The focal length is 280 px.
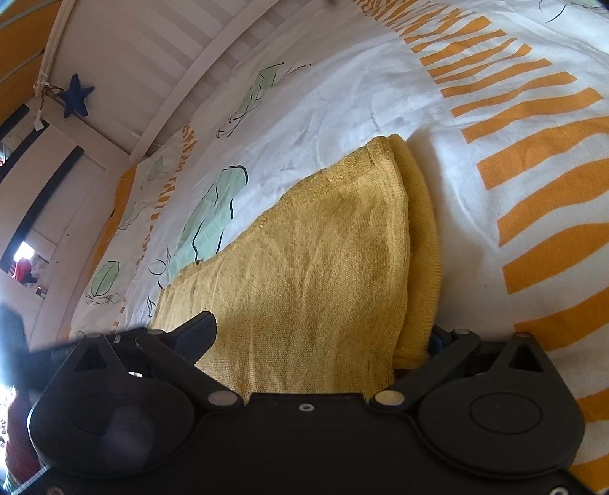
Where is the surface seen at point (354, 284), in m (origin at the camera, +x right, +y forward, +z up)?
(0.024, 0.146, -0.017)

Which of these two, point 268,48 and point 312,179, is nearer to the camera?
point 312,179

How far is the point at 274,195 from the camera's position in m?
0.28

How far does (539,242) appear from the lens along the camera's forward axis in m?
0.09

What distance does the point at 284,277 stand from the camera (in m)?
0.19

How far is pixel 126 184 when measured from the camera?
44.64 inches

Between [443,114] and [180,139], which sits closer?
[443,114]

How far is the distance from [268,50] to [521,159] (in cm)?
95.0

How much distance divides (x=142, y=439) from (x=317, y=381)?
0.10m

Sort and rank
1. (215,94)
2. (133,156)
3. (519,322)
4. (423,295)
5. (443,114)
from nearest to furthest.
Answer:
1. (519,322)
2. (423,295)
3. (443,114)
4. (215,94)
5. (133,156)

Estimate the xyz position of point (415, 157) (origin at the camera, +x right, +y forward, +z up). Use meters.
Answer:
(0.067, 0.163, 0.059)

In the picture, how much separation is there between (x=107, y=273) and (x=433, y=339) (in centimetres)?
99.3

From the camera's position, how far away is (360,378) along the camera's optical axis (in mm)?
117

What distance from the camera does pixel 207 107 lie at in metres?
0.93

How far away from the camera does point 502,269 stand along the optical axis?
100mm

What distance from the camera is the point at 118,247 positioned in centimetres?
81.7

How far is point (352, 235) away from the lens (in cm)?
16.6

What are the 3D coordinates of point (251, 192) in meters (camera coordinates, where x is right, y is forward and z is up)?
(-0.067, 0.326, 0.070)

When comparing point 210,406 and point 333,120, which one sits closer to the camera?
point 210,406

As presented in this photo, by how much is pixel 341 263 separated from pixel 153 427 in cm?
13.0

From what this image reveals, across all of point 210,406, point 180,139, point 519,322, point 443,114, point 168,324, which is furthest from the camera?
point 180,139

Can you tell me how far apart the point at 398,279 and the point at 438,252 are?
0.02 m

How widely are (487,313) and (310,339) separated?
0.09 m
